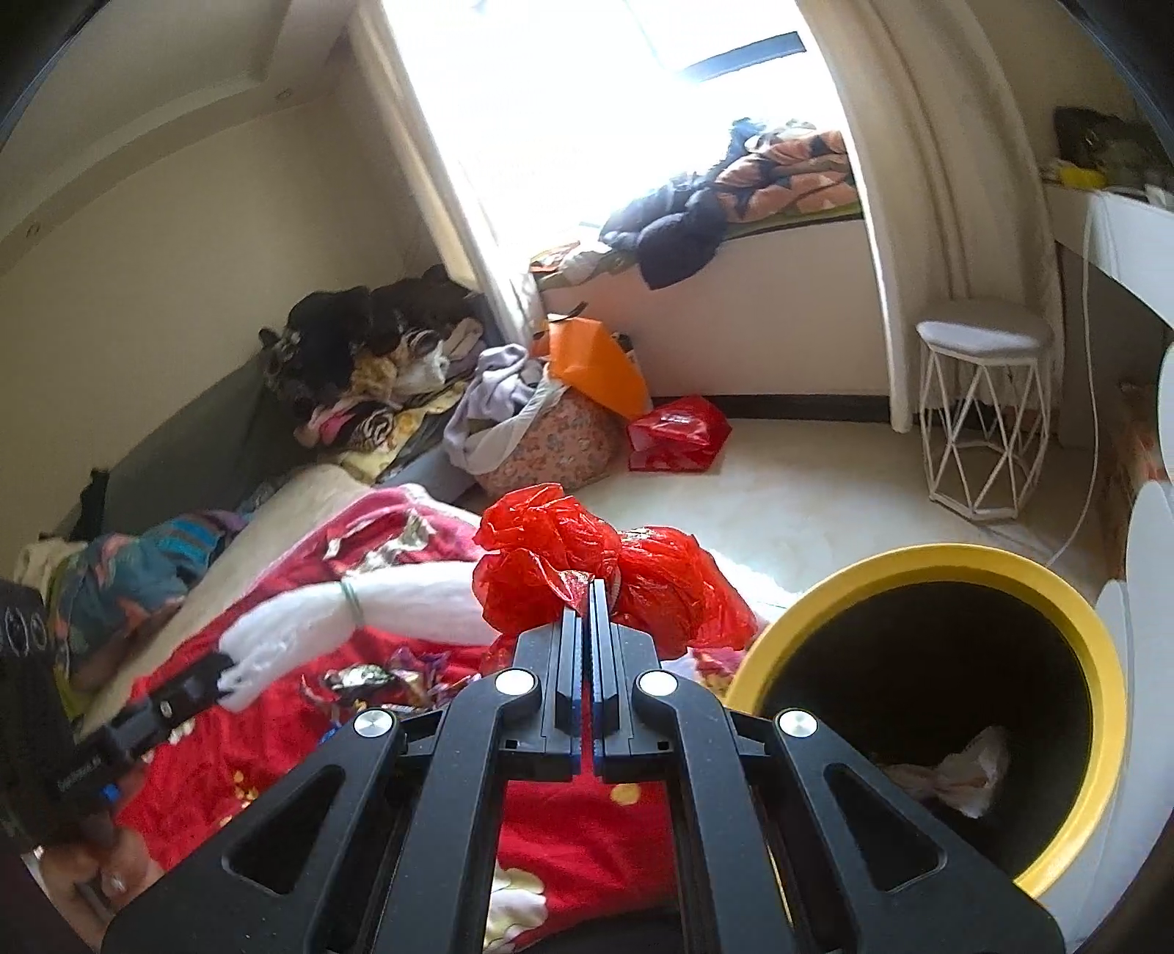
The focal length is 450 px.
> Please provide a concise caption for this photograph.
Black grippers are at work in a cluttered, sunlit bedroom.
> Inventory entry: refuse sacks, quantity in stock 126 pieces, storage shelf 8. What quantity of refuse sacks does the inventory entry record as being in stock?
126 pieces
> I'd like the real length of the orange bag at <595, 368>, please. Measure in centimetres. Leave out the unit.
42.4
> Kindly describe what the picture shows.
The picture shows a black gripper in front of a red plastic bag, with a red patterned blanket, a yellow-rimmed bin, piles of clothing, a stool and a bright window around it.
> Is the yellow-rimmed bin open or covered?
The yellow-rimmed bin is open, with no lid over it.
